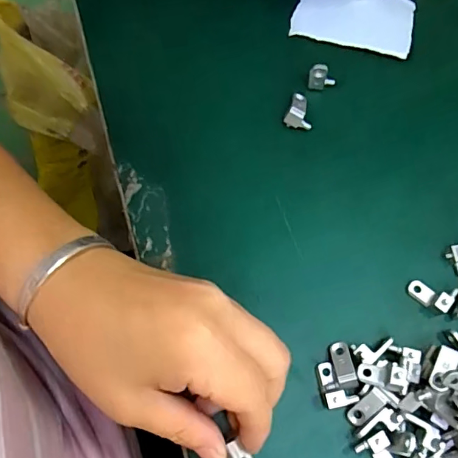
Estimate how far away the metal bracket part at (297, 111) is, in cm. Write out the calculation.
Edge pixels: (297, 92), (298, 130)
True span ≈ 2.3 cm
Span in the image = √((298 − 297)² + (130 − 92)²) = 38 px
Focal length ≈ 480 px
Distance = focal length × true span ÷ span in the image = 480 × 2.3 ÷ 38 = 29.1 cm
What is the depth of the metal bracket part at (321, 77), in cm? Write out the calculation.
Edge pixels: (307, 82), (336, 82)
True span ≈ 1.8 cm
Span in the image = 336 − 307 = 29 px
Distance = focal length × true span ÷ span in the image = 480 × 1.8 ÷ 29 = 29.8 cm
